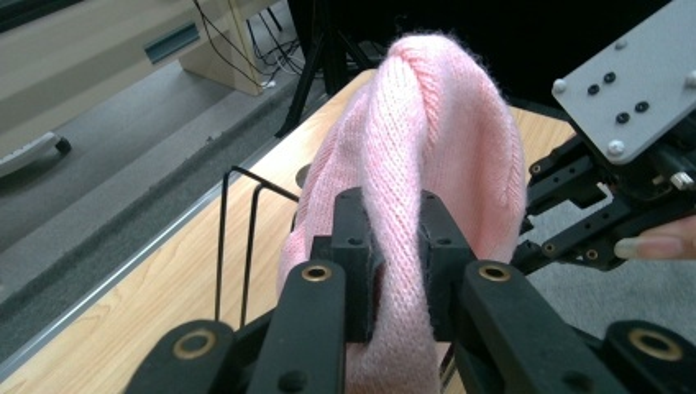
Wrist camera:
(1) Pixel (265, 84) to the pink hat near (427, 155), how far?
Solution: ~5.6 feet
(2) please estimate depth for the pink hat near (427, 155)
Solution: ~0.4 feet
(3) What's the camera depth reading for pixel (311, 30)?
Solution: ~4.7 feet
(4) Distance from camera to pixel (281, 50) minus distance to pixel (540, 207): what is it?
Solution: ~5.3 feet
(5) Compute the depth of pixel (240, 76) in camera coordinates.
Solution: ~5.3 feet
